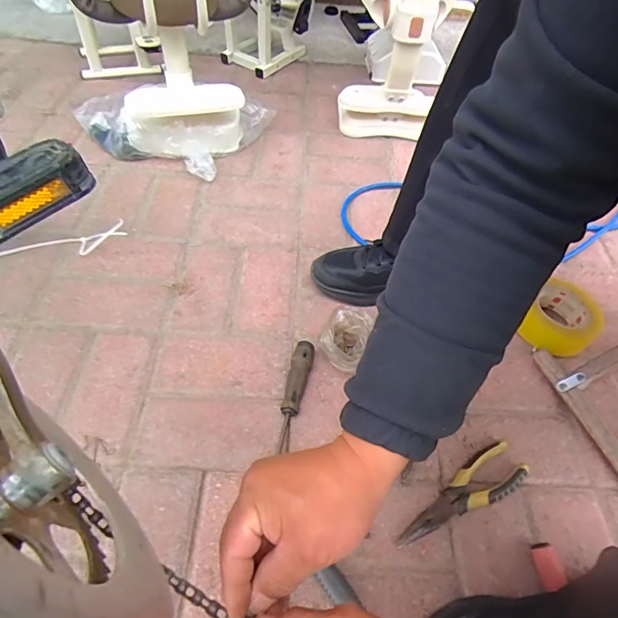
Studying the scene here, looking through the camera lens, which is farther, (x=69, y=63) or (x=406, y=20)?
(x=69, y=63)

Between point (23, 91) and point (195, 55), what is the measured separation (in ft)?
1.35

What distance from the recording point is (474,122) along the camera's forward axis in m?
0.28

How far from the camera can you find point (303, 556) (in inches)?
10.31

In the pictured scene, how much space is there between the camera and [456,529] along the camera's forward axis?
19.80 inches

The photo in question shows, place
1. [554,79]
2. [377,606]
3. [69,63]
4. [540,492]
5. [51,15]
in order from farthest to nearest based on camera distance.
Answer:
1. [51,15]
2. [69,63]
3. [540,492]
4. [377,606]
5. [554,79]

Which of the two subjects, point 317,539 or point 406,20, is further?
point 406,20

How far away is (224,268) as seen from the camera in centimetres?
72.9

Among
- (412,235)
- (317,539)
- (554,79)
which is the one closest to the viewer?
(554,79)

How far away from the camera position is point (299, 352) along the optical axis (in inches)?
23.46

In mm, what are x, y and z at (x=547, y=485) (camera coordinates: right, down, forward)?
(309, 228, 542)

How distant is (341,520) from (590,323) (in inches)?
22.40

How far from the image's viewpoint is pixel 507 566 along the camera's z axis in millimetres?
478

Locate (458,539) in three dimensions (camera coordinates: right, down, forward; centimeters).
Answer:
(17.7, 27.4, 49.7)

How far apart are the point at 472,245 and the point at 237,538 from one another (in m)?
0.25

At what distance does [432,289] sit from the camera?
289 millimetres

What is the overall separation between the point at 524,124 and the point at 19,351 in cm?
67.1

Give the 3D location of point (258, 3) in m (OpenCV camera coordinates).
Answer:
(-0.116, -0.707, 0.969)

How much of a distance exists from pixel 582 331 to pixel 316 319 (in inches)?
16.14

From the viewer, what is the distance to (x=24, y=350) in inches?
23.75

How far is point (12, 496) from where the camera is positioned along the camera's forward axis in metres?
0.21

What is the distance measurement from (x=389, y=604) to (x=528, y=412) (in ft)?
1.03

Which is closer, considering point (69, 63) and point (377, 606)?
point (377, 606)
